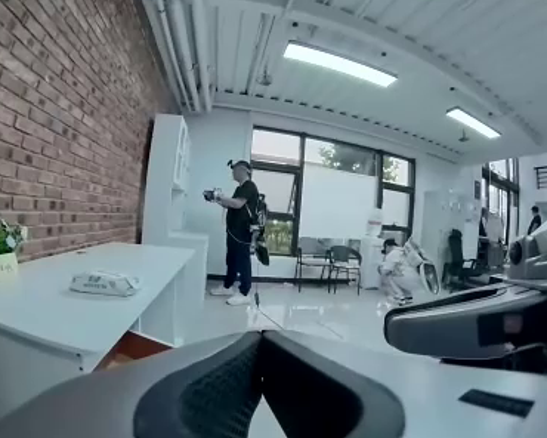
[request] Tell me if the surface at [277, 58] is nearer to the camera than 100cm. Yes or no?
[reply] No
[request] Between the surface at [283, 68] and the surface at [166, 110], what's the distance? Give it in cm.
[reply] About 159.0cm, straight-line.
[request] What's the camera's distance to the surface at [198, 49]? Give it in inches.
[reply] 70.8in from the camera.
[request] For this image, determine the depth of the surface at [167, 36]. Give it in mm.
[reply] Somewhere near 1542mm.
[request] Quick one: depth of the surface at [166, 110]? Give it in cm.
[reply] The surface at [166, 110] sits about 236.6cm away.
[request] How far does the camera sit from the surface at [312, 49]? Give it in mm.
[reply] Somewhere near 1736mm.
